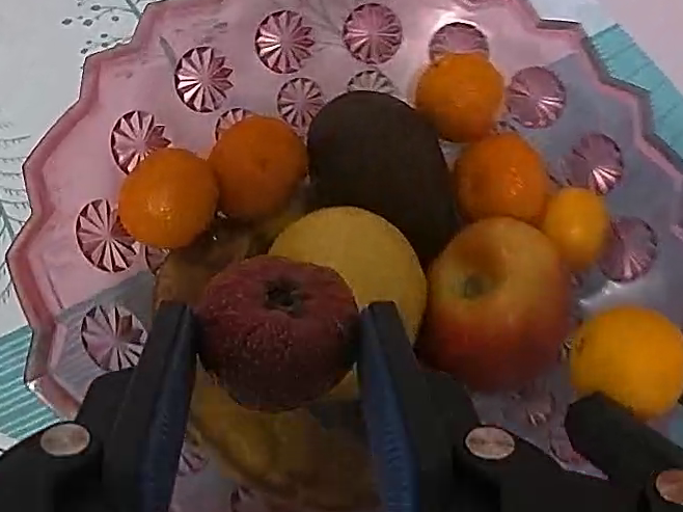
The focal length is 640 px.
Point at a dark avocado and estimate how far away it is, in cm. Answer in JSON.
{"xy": [376, 157], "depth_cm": 25.5}
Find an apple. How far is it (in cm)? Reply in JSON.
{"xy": [497, 298], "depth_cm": 21.5}
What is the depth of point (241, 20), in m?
0.29
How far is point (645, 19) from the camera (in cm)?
37.5
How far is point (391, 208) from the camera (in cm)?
25.0
